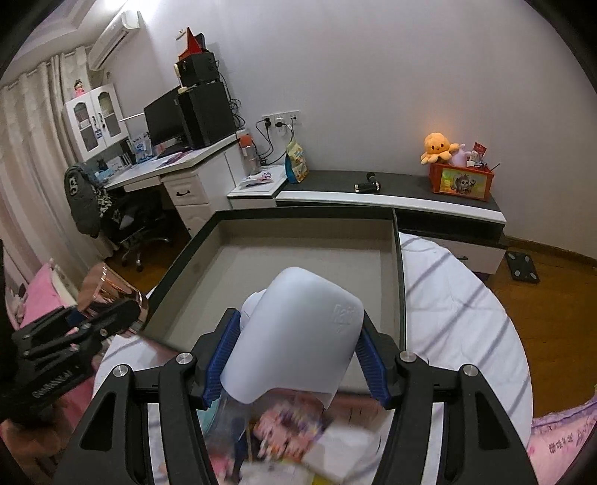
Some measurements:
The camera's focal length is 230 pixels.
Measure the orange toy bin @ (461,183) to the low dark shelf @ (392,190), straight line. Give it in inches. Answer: Looks like 14.4 in.
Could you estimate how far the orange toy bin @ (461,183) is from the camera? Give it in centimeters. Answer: About 84.7 cm from the camera.
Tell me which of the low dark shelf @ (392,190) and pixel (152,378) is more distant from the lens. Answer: The more distant is the low dark shelf @ (392,190).
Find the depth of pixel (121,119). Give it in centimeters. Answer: Looks like 152.5 cm.
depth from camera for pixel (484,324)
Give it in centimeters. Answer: I'd say 18.2 cm.
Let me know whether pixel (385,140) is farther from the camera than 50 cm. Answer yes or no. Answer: yes
